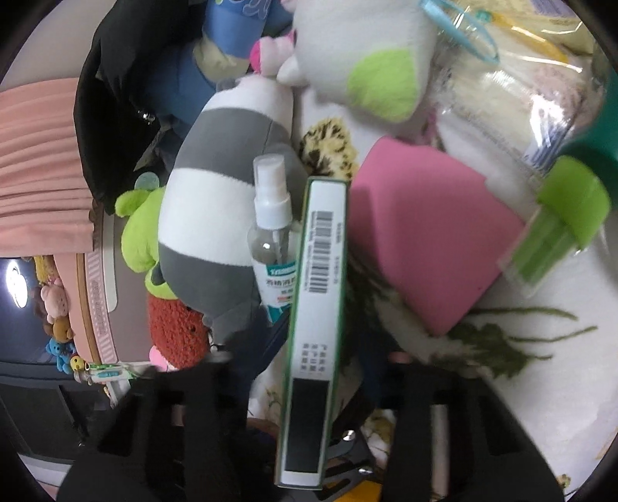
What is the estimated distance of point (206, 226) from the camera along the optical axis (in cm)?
14.0

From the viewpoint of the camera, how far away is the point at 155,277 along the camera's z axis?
6.34 inches

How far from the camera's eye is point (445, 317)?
0.102m

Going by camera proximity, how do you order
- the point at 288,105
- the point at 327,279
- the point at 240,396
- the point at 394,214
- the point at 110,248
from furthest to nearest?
the point at 110,248
the point at 288,105
the point at 394,214
the point at 327,279
the point at 240,396

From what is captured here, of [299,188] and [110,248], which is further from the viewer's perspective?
[110,248]

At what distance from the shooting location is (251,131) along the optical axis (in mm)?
141

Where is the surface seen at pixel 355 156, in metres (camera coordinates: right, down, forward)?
(0.030, -0.065, 0.152)

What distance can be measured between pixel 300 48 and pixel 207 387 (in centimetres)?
15.5

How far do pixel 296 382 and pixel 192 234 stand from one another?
0.113 meters

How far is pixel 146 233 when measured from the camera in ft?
0.837

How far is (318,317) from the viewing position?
9.0 cm

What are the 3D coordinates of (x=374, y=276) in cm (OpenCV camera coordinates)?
(3.9, 1.6, 14.3)

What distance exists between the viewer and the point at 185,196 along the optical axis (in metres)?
0.140

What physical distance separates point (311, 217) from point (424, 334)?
0.295 ft

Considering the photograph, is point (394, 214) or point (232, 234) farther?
point (232, 234)

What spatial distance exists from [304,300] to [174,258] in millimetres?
107

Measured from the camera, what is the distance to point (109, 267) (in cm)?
69.2
